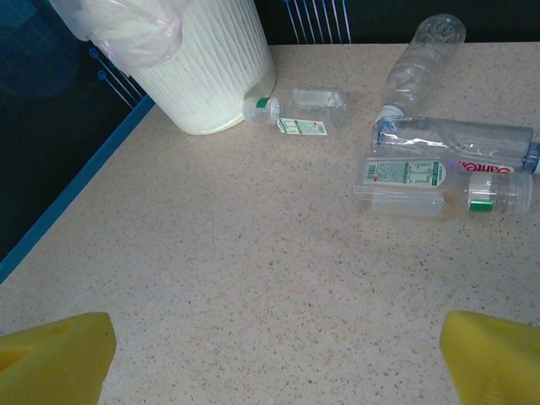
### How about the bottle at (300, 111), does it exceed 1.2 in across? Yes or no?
yes

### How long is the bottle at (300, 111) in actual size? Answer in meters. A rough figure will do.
Around 0.16 m, longest side.

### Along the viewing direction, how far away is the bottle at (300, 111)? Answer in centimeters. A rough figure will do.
46 cm.

